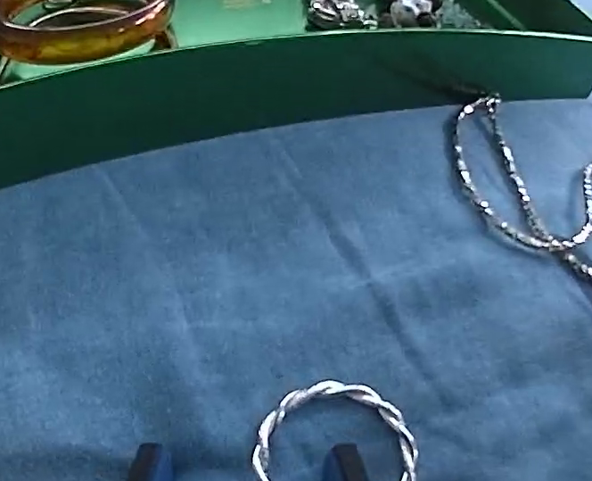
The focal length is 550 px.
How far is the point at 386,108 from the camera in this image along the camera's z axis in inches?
7.49

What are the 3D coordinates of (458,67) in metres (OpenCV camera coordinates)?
(0.060, -0.064, 0.188)

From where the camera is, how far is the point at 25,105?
13.2 cm

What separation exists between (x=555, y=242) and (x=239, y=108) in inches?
4.28

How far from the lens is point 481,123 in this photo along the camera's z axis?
0.197 meters

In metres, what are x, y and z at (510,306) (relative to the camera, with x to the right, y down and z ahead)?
(0.063, 0.018, 0.150)

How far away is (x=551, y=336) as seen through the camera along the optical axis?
14.7cm

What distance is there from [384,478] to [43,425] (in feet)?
0.268

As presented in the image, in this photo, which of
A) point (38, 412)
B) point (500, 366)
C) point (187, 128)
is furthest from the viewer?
point (187, 128)

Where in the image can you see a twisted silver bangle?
[333,441]

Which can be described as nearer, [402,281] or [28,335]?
[28,335]

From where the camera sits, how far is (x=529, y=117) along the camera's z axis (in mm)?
208

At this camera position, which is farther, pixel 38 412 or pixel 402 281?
pixel 402 281

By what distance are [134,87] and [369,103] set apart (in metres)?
0.081

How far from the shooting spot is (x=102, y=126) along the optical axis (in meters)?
0.149

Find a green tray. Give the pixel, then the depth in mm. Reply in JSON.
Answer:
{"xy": [114, 114], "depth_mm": 148}

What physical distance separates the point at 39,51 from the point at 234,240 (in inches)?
3.80

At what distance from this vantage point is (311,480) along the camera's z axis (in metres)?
0.116

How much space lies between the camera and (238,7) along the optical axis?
22.3 cm
